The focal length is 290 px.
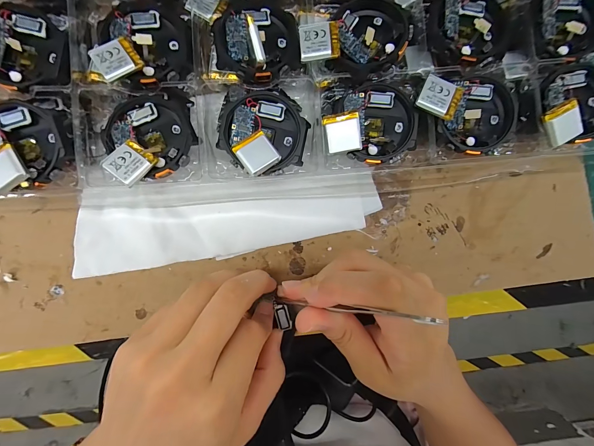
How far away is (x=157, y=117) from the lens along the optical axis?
0.584 ft

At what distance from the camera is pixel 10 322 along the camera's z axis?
19.2 cm

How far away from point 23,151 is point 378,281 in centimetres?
21.5

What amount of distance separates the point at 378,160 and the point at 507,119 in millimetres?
89

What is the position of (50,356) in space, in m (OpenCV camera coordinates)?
(-0.166, 0.090, 0.193)

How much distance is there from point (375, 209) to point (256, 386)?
0.14 meters

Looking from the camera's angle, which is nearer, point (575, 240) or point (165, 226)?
point (165, 226)

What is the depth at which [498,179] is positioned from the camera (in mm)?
217

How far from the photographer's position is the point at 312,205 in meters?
0.21

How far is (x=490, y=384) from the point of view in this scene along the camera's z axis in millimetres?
1012

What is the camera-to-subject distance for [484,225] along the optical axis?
215 mm

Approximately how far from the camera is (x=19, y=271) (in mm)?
195

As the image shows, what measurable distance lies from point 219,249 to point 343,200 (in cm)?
9.5

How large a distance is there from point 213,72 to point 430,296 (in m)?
0.19

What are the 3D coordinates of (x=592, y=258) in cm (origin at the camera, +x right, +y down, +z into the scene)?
(22.4, 2.7, 21.7)

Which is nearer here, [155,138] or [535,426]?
[155,138]

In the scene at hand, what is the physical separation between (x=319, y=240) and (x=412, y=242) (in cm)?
6.9

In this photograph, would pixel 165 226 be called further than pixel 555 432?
No

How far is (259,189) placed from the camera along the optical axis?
203 mm

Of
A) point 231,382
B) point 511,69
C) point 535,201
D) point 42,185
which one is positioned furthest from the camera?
point 535,201

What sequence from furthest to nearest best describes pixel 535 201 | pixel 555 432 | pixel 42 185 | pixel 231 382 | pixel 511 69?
pixel 555 432
pixel 535 201
pixel 511 69
pixel 42 185
pixel 231 382

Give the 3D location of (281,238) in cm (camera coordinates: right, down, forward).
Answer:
(-1.1, 1.1, 20.5)

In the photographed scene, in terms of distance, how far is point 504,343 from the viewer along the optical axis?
1.02 metres
